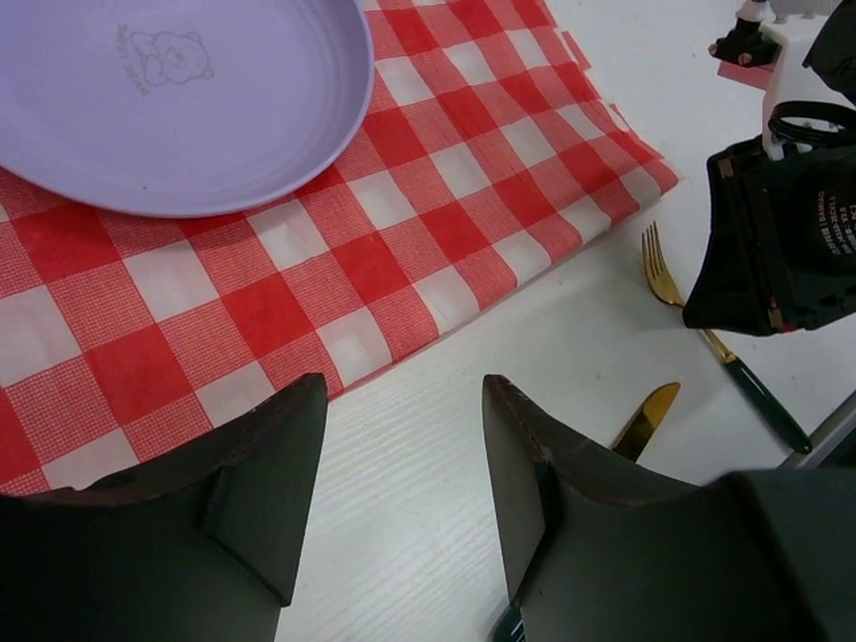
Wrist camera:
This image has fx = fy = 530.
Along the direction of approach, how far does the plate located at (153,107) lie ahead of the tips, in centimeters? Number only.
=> 15.3
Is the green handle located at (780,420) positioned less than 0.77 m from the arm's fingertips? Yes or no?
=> yes
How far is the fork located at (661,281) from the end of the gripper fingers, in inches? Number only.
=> 10.4
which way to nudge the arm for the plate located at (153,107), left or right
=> left
